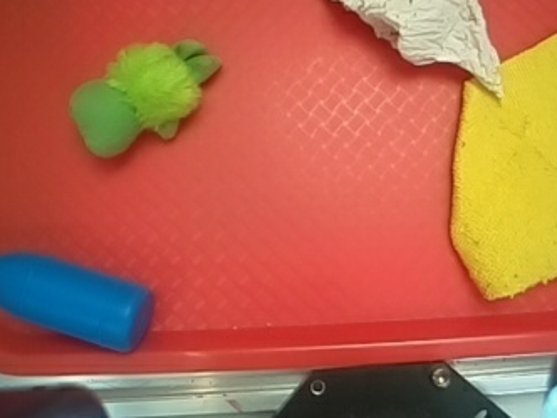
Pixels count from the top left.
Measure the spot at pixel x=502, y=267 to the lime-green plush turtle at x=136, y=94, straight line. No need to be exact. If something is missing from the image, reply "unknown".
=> roughly 224 millimeters
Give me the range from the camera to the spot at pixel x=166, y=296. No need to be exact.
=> roughly 327 millimeters
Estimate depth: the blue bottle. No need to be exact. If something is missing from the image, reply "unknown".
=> roughly 303 millimeters
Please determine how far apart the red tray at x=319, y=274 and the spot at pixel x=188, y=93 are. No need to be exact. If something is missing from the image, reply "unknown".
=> roughly 126 millimeters
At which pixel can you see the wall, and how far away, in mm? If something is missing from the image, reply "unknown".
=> unknown
